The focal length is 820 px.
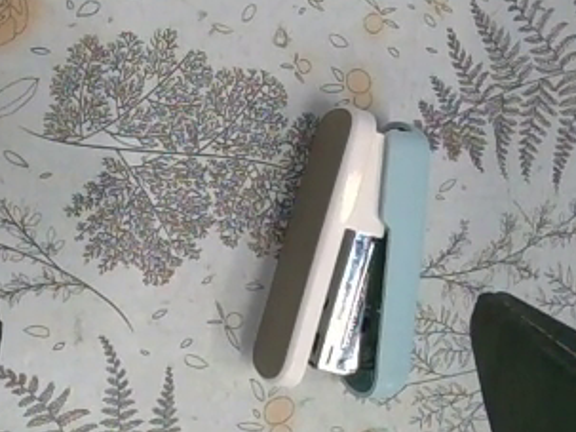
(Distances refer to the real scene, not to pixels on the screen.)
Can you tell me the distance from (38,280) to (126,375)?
48mm

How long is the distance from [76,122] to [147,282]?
2.45 inches

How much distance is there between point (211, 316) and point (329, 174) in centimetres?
6.9

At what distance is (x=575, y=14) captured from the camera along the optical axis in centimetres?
36.9

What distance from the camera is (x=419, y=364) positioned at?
349 millimetres

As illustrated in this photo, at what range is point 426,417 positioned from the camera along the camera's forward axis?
353 millimetres

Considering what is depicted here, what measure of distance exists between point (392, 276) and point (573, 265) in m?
0.119

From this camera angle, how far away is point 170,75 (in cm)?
29.1

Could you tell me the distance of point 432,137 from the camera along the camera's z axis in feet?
1.122

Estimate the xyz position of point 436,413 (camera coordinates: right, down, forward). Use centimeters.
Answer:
(6.3, 8.4, 35.5)

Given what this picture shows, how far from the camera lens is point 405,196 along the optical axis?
30.5 cm

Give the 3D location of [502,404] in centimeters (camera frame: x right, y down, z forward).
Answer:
(3.5, 3.1, 13.5)

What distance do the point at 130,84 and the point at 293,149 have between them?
0.223ft

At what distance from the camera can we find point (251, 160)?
30.8cm

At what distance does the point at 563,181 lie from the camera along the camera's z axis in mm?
375

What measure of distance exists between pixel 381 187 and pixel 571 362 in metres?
0.196

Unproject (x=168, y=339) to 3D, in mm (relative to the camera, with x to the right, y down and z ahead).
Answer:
(-44, 45, 299)

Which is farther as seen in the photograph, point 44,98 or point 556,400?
point 44,98

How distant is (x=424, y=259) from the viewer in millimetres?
345
